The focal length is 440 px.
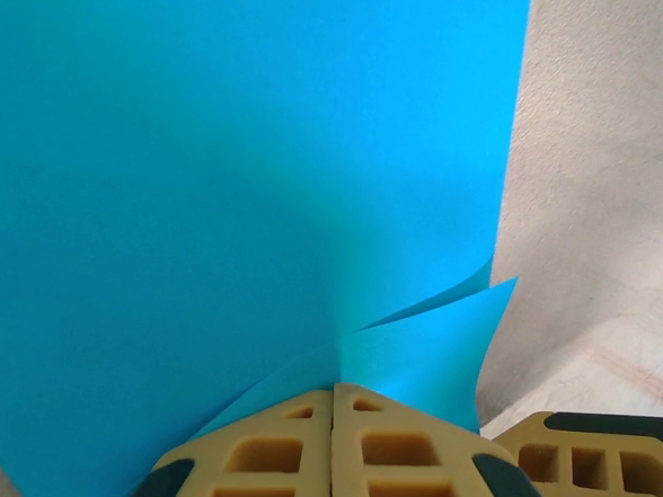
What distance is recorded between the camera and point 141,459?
70mm

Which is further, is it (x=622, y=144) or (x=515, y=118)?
(x=622, y=144)

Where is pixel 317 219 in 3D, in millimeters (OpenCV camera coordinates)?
(-2, -5, 73)

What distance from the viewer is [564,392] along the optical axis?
197 mm

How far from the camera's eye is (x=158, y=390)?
0.07m

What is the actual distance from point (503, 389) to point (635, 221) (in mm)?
80

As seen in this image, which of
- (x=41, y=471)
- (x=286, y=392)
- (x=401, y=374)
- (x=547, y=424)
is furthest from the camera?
(x=547, y=424)

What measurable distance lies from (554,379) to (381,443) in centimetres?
13.8

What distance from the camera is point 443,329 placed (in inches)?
4.33

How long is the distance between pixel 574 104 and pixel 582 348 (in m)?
0.12

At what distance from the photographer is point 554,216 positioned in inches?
4.84

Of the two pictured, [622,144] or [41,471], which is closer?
[41,471]

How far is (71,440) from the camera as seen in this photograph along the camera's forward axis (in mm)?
62

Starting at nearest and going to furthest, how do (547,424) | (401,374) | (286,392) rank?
(286,392) < (401,374) < (547,424)

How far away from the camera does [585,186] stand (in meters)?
0.13

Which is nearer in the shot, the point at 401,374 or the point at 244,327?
the point at 244,327

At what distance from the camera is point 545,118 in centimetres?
10.1

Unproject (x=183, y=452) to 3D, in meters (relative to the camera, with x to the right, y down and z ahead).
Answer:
(-0.022, 0.031, 0.066)

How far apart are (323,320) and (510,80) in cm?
6.1

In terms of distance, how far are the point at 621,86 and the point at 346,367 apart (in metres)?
0.10

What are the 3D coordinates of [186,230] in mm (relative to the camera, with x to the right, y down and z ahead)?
(-20, -3, 61)

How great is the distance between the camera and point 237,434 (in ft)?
0.23

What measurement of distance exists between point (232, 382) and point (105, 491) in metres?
0.03
